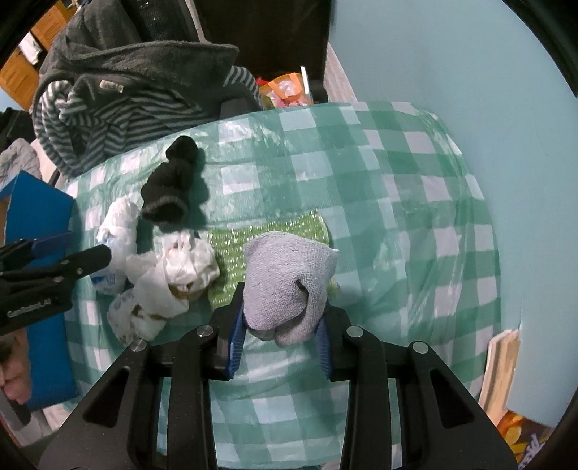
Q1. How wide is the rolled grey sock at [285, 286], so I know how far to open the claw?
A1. 0.037 meters or so.

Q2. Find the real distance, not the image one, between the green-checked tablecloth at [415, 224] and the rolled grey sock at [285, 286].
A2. Straight line: 0.164 meters.

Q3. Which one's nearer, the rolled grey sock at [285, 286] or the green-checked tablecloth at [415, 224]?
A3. The rolled grey sock is nearer.

